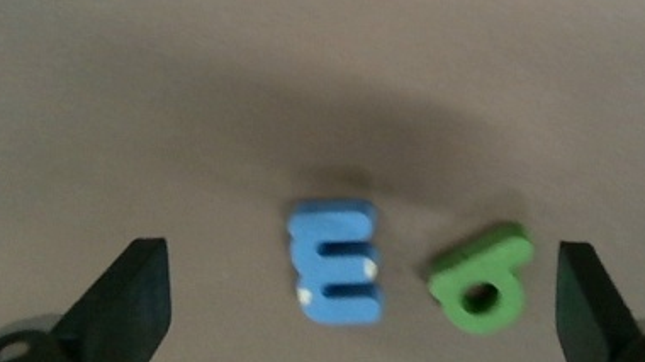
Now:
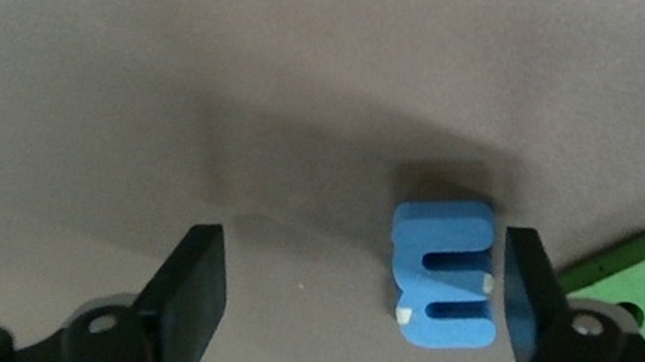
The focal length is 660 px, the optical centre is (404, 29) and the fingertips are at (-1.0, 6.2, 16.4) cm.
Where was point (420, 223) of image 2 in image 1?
[313, 217]
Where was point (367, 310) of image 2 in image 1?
[272, 289]
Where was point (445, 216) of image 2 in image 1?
[334, 211]
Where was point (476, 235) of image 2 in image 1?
[359, 227]
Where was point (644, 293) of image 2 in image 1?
[497, 274]
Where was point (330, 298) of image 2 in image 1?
[243, 280]
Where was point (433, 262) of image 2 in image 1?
[324, 250]
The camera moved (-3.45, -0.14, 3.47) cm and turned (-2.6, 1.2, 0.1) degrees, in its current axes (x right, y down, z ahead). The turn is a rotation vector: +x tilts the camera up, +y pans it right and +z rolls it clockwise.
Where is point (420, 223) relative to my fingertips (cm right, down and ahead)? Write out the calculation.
In image 1: (313, 217)
Lens distortion: small
Without the rotation = (313, 217) rotated by (2.6, -1.2, -0.1) degrees = (300, 186)
Parallax in x = 300 − 420 = -120 px
Pixels from centre = 300 − 404 = -104 px
Depth = (focal length × move right − pixels from centre × move ahead) ÷ parallax = (660 × (-3.45) − (-104) × 3.47) ÷ (-120) = (-2277 − (-360.88)) ÷ (-120) = -1916.12 ÷ (-120) = 16.0 cm
Right of the camera = (x − centre x) × depth ÷ focal length = (420 − 404) × 16.0 ÷ 660 = 0.4 cm
Down from the camera = (y − centre y) × depth ÷ focal length = (223 − 29) × 16.0 ÷ 660 = 4.7 cm
From the fingertips = (right, down, depth) − fingertips = (0.4, 4.7, 16.0) − (-1.0, 6.2, 16.4) = (1.4, -1.5, -0.4) cm
Would the fingertips close on that exact spot? maybe
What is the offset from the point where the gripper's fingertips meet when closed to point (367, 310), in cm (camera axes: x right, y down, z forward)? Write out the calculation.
In image 1: (272, 289)
Lens distortion: small
Without the rotation = (272, 289) rotated by (2.6, -1.2, -0.1) degrees = (260, 256)
Parallax in x = 260 − 367 = -107 px
Pixels from centre = 260 − 404 = -144 px
Depth = (focal length × move right − pixels from centre × move ahead) ÷ parallax = (660 × (-3.45) − (-144) × 3.47) ÷ (-107) = (-2277 − (-499.68)) ÷ (-107) = -1777.32 ÷ (-107) = 16.6 cm
Right of the camera = (x − centre x) × depth ÷ focal length = (367 − 404) × 16.6 ÷ 660 = -0.9 cm
Down from the camera = (y − centre y) × depth ÷ focal length = (310 − 29) × 16.6 ÷ 660 = 7.1 cm
From the fingertips = (right, down, depth) − fingertips = (-0.9, 7.1, 16.6) − (-1.0, 6.2, 16.4) = (0.1, 0.9, 0.2) cm
Would the fingertips close on that exact spot? yes
